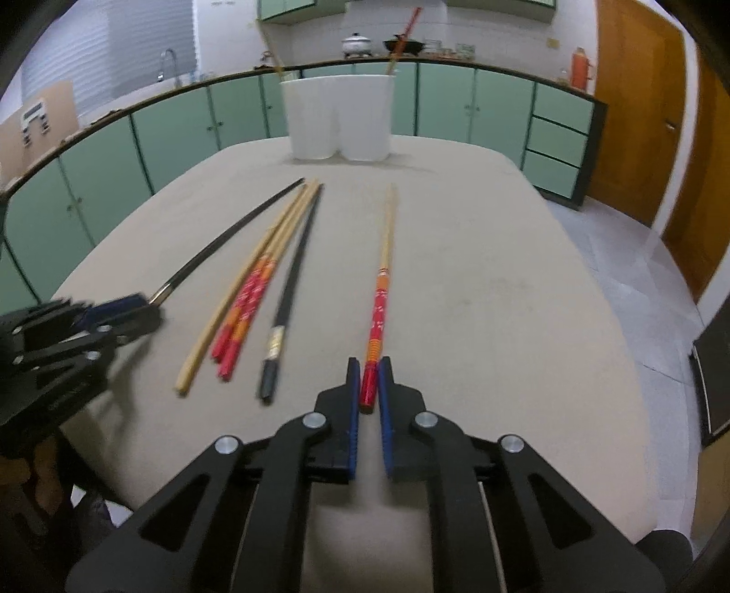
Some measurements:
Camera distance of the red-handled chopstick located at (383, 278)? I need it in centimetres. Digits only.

17.2

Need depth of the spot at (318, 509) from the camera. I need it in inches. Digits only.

3.3

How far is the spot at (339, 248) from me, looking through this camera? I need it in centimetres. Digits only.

20.0

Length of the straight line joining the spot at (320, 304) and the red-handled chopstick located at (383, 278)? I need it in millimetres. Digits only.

41

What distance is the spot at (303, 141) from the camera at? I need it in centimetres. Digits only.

34.0

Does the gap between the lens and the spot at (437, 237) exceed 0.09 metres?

yes

